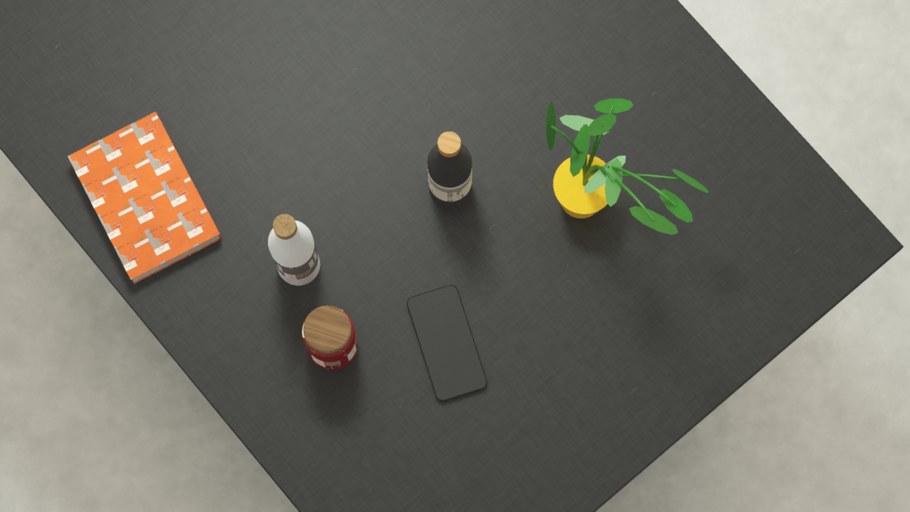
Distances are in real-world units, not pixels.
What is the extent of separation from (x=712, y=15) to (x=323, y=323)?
4.360ft

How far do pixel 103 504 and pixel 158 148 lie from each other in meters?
0.92

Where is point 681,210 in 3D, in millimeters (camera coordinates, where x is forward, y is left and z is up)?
(2513, -281, 56)

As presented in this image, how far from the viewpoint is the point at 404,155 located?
2.86 m

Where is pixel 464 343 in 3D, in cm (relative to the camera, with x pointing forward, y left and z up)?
(279.2, -1.3, -12.0)

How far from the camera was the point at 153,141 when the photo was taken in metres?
2.84

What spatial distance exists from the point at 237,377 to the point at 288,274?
0.16 meters

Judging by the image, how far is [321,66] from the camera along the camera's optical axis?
289.0cm

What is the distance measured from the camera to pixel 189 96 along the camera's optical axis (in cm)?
288.1

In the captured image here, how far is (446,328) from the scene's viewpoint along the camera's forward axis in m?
2.80

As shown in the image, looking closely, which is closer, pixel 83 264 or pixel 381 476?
pixel 381 476

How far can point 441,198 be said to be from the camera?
279.6 centimetres

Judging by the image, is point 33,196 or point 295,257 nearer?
point 295,257

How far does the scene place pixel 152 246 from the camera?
280.3 cm

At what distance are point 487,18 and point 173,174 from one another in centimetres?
50.1

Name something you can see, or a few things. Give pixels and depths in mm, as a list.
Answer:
- phone [446, 343]: 2792 mm
- jar [330, 337]: 2676 mm

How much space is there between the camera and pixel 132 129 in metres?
2.84

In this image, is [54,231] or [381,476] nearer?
[381,476]
